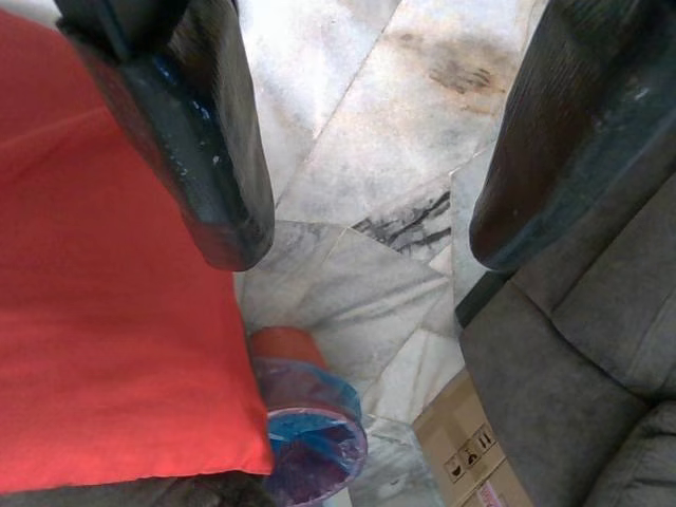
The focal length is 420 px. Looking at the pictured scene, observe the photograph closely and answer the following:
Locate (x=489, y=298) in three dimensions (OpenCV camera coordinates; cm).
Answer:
(31.9, 8.6, 89.2)

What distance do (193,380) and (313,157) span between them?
1.684 feet

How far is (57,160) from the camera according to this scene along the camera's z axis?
34.8 cm

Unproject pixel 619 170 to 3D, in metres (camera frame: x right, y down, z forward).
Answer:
(0.041, -0.013, 0.061)

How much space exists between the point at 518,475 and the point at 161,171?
778mm

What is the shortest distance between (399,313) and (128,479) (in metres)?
0.720

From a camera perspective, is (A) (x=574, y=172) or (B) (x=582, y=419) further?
(B) (x=582, y=419)

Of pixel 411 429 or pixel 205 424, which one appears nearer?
pixel 205 424

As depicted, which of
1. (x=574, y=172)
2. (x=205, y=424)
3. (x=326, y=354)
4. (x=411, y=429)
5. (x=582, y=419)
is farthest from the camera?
(x=411, y=429)

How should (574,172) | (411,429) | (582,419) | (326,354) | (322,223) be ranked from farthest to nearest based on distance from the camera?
(411,429)
(326,354)
(322,223)
(582,419)
(574,172)

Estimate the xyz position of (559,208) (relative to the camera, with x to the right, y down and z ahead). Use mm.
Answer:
(37, -8, 70)

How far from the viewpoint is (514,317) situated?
79.9 centimetres

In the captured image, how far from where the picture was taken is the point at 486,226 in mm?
96

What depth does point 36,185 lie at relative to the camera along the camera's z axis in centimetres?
31.4

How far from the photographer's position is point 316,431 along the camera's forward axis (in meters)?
0.777

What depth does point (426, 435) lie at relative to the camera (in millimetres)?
1084

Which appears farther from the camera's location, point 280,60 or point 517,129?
point 280,60

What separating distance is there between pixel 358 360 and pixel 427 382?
0.216 meters

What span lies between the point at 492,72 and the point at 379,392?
0.766 metres

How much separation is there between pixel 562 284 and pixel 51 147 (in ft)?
2.525

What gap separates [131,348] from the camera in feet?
0.933

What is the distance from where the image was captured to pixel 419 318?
968 mm

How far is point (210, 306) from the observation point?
13.92 inches
